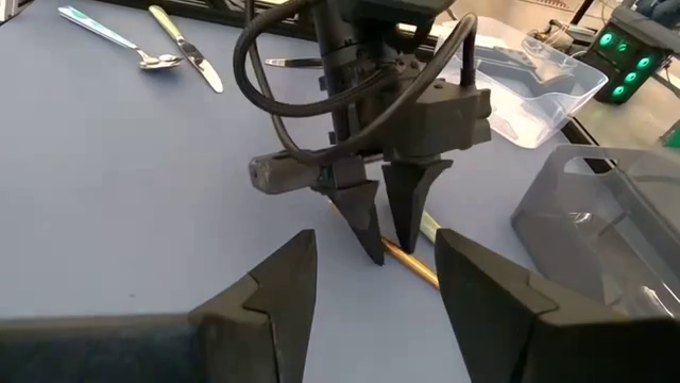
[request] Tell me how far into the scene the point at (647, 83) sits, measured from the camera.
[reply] 2803 mm.
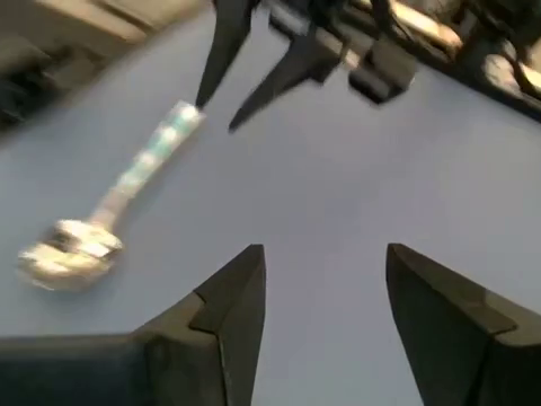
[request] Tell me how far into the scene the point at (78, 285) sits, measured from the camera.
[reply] 236 mm.
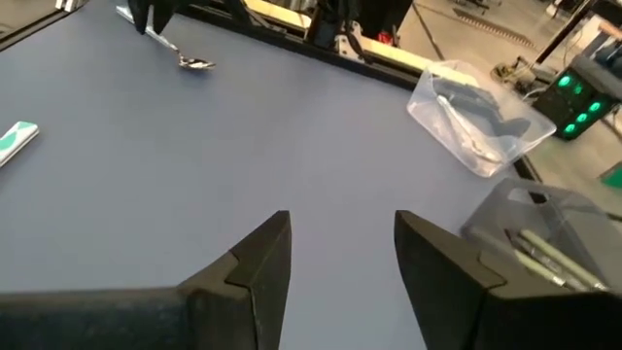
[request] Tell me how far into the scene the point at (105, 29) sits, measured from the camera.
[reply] 441 mm.
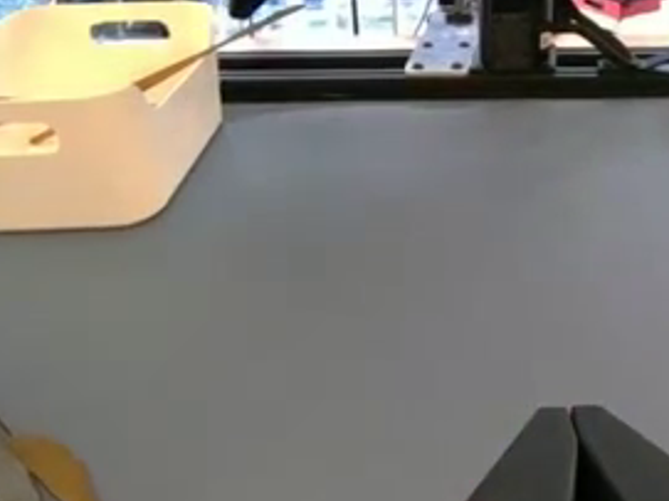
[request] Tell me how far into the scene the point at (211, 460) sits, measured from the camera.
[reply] 318 mm.
